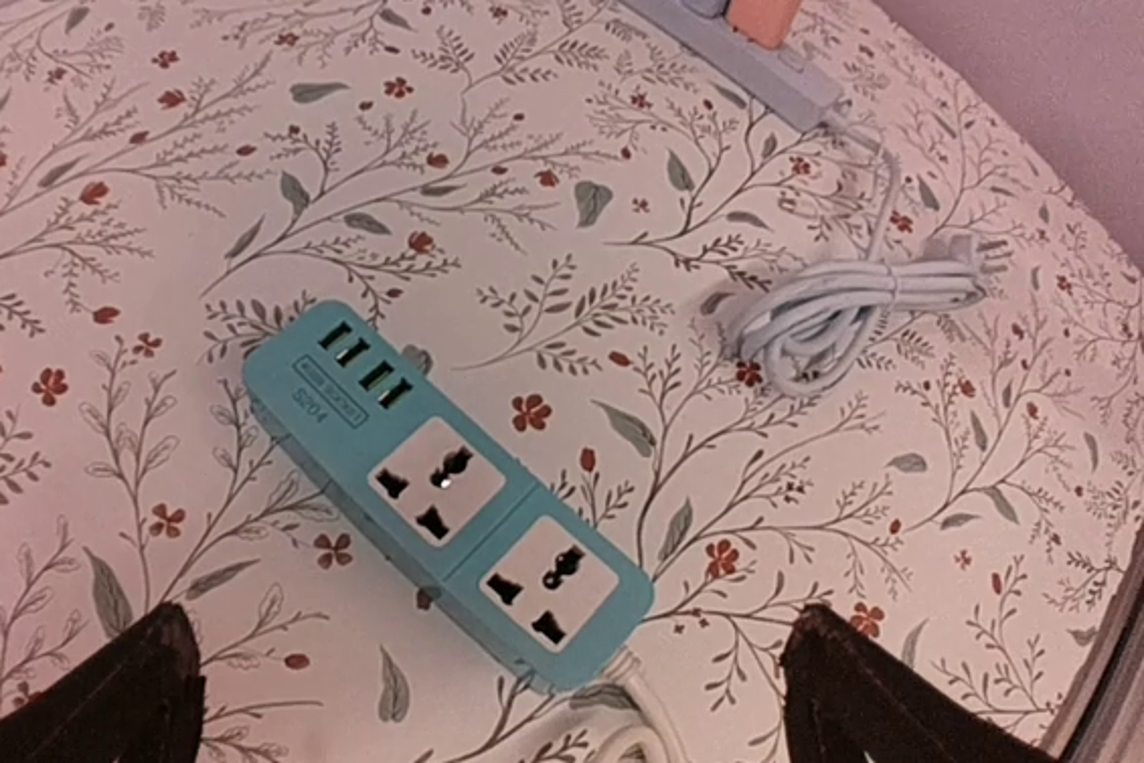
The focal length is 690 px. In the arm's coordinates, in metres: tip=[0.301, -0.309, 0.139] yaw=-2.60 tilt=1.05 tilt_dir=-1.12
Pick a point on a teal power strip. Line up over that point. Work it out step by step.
Teal power strip: pixel (446, 494)
Spot straight below the gripper: (426, 693)
Error right in the image ≈ 0.002 m
Error up in the image ≈ 0.063 m
Image right, in the arm's axes = (cos(yaw), sin(yaw)) = (cos(-2.60), sin(-2.60)) = (-0.857, -0.516)
Image up, in the arm's axes = (-sin(yaw), cos(yaw)) = (0.516, -0.857)
Move = error right × image right + error up × image up = 0.002 × (-0.857, -0.516) + 0.063 × (0.516, -0.857) = (0.031, -0.055) m
Goal = tip + move = (0.301, -0.309) + (0.031, -0.055) = (0.332, -0.364) m
Distance to move = √(0.031² + (-0.055)²) = 0.063 m
Lined up before the move (within 0.02 m)? 0.063 ≥ 0.02, so no
